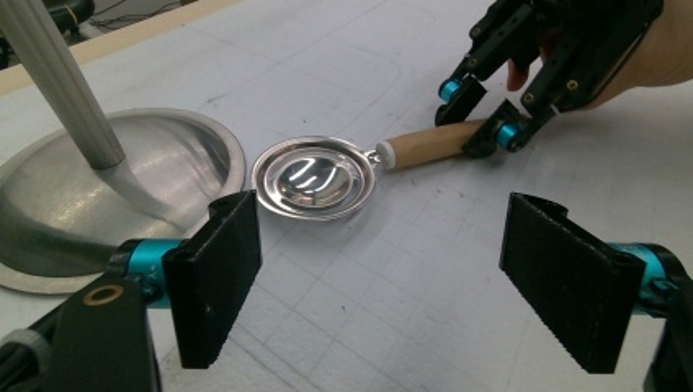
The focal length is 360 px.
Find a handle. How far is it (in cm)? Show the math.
Location: (424, 146)
Edge pixels: (428, 130), (435, 159)
Span in the image = √((435 - 428)² + (159 - 130)²) = 30 px
Real span ≈ 1.9 cm
Depth = focal length · real span / span in the image = 360 · 1.9 / 30 = 22.8 cm
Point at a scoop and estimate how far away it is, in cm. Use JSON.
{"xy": [314, 175], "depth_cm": 21.3}
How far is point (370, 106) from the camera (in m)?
0.281
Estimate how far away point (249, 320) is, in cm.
16.2
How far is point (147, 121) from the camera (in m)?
0.246
